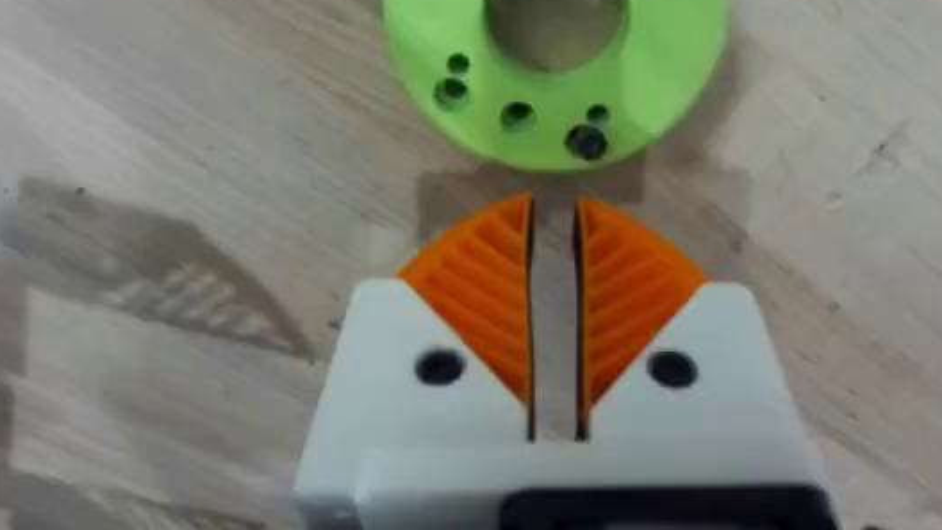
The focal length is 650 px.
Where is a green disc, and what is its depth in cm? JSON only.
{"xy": [570, 120], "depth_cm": 18.0}
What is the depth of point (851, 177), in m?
0.21
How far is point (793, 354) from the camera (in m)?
0.24
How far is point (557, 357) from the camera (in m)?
0.24
